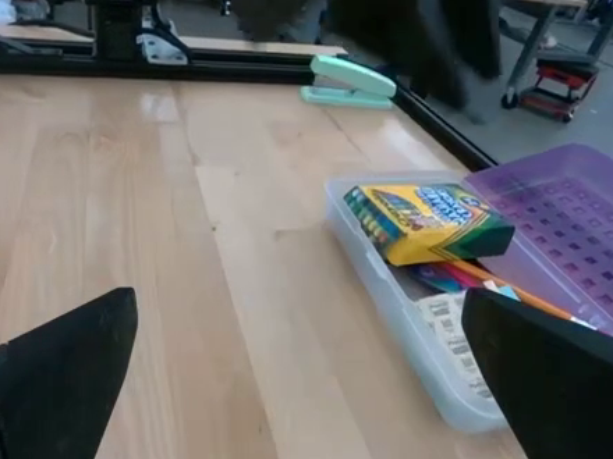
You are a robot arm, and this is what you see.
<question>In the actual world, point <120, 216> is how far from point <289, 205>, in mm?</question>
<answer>140</answer>
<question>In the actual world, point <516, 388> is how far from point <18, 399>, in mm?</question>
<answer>89</answer>
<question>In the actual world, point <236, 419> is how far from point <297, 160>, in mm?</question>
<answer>281</answer>
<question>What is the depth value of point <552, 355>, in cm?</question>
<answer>8.4</answer>
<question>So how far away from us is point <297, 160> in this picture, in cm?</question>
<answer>45.4</answer>
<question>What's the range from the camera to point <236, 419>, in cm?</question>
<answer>22.9</answer>
